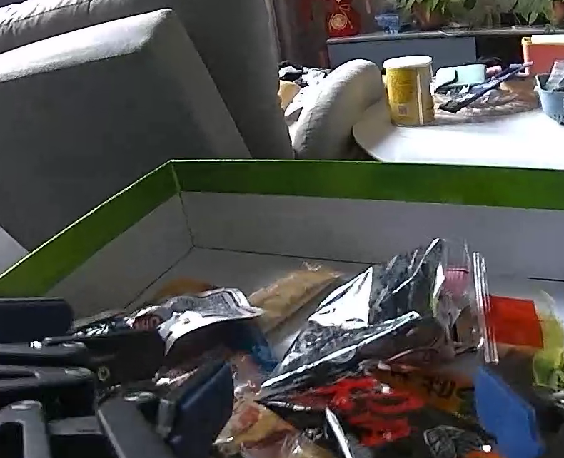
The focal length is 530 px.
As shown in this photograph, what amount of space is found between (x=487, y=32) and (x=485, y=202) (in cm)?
208.7

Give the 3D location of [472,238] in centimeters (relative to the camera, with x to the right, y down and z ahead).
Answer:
(10.5, 0.5, 28.0)

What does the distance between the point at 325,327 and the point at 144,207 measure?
0.190m

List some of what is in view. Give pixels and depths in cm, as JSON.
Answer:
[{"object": "box", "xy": [391, 177], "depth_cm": 28.8}]

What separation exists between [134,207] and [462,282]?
0.221 m

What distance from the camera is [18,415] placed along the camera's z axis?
8.3cm

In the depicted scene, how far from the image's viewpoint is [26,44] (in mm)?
616

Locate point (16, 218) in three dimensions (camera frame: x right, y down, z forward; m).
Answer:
(-0.470, -0.021, 0.853)

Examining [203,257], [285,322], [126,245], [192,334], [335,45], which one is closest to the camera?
[192,334]

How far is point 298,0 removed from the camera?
237.8 centimetres

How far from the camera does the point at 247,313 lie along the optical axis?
253 millimetres

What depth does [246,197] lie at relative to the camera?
0.341 metres

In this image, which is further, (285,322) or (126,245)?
(126,245)

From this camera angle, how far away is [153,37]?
1.615ft

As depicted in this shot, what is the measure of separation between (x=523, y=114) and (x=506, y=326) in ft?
2.662

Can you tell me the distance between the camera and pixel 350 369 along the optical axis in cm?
16.1

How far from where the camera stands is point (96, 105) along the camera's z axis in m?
0.562

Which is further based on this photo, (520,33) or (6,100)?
(520,33)
